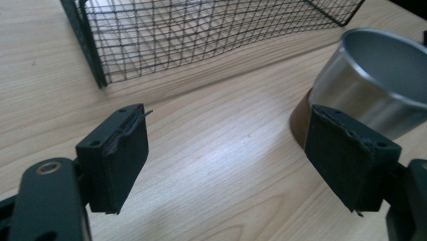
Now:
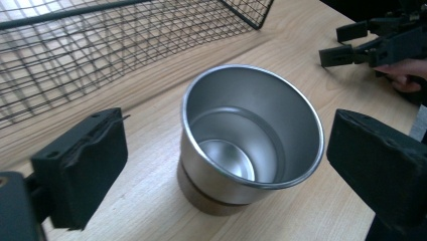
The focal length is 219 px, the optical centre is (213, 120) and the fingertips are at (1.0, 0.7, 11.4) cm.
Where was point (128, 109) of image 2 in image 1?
[242, 74]
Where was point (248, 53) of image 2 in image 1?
[336, 44]
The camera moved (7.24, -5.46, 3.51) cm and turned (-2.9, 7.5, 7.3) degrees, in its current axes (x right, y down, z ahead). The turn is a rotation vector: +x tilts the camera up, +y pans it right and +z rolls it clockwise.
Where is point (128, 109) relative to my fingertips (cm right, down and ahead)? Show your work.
In image 1: (242, 74)
Lens distortion: small
Without the rotation = (242, 74) rotated by (2.9, -7.5, -7.3) degrees = (207, 61)
Shift in x = 207 − 128 = 79 px
Pixels from centre = 207 − 213 = -6 px
Depth = (focal length × move right − pixels from centre × move ahead) / shift = (219 × 7.24 − (-6) × 3.51) / 79 = (1585.56 − (-21.06)) / 79 = 1606.62 / 79 = 20.3 cm
Right of the camera = (x − centre x) × depth / focal length = (128 − 213) × 20.3 / 219 = -7.9 cm
Down from the camera = (y − centre y) × depth / focal length = (109 − 120) × 20.3 / 219 = -1.0 cm
From the fingertips = (right, down, depth) − fingertips = (-7.9, -1.0, 20.3) − (1.0, 0.7, 11.4) = (-8.9, -1.7, 8.9) cm
If I closed now, would that point be between the fingertips? no
